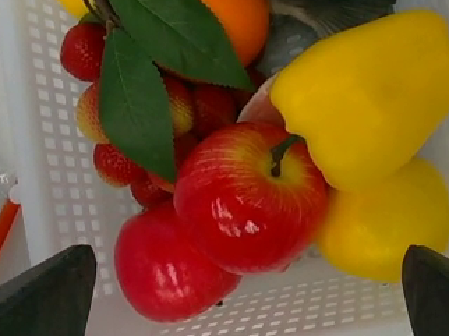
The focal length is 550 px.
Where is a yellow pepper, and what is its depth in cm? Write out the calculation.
Location: (368, 92)
Edges: (307, 144), (448, 36)
Span in the image = sqrt((448 - 307)^2 + (144 - 36)^2) = 178 px
Actual span ≈ 8.2 cm
Depth = focal length * actual span / span in the image = 550 * 8.2 / 178 = 25.3 cm
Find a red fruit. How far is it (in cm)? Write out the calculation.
Location: (170, 280)
Edges: (124, 225), (204, 311)
Span in the image = sqrt((204 - 124)^2 + (311 - 225)^2) = 117 px
Actual span ≈ 7.2 cm
Depth = focal length * actual span / span in the image = 550 * 7.2 / 117 = 33.8 cm
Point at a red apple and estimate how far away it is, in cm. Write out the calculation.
Location: (251, 190)
Edges: (200, 144), (304, 248)
Span in the image = sqrt((304 - 200)^2 + (248 - 144)^2) = 147 px
Actual span ≈ 7.6 cm
Depth = focal length * actual span / span in the image = 550 * 7.6 / 147 = 28.4 cm
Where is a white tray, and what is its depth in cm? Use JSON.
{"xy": [310, 315], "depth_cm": 30.3}
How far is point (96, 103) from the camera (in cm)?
31.1
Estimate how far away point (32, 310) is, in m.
0.109
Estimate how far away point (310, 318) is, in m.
0.298
